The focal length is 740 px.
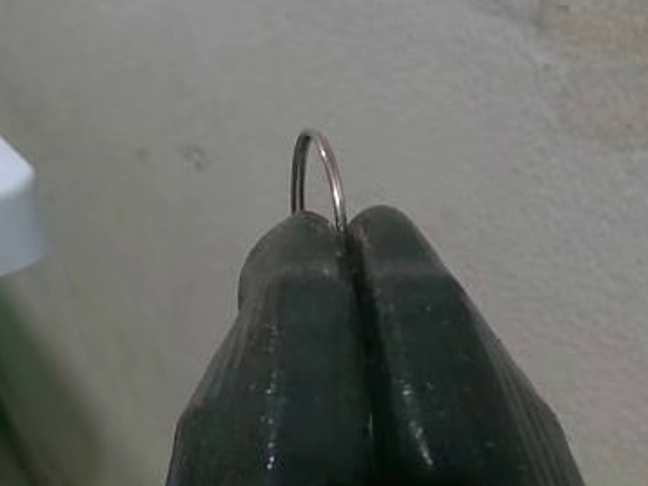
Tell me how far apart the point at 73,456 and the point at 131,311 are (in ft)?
1.034

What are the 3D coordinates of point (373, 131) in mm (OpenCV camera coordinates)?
(22, -49, 320)

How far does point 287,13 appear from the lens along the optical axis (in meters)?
0.342

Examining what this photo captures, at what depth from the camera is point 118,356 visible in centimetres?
66.9

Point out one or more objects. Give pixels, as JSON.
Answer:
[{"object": "key ring", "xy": [318, 167]}]

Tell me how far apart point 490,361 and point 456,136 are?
0.226 meters

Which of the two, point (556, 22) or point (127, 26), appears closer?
point (556, 22)

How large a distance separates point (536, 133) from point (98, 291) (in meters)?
0.501

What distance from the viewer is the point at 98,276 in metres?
0.652

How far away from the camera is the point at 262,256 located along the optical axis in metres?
0.084

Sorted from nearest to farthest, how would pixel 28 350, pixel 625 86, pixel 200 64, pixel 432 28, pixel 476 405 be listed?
pixel 476 405, pixel 625 86, pixel 432 28, pixel 200 64, pixel 28 350

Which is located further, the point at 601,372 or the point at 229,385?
the point at 601,372

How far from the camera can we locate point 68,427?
2.700 ft

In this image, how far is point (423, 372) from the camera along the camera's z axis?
6.5 cm

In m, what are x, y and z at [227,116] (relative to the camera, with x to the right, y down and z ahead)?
(-0.054, -0.072, 0.409)

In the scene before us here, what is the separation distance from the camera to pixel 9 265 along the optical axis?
0.339 m

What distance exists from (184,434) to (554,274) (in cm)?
22.4

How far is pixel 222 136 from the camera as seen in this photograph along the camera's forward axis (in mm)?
421
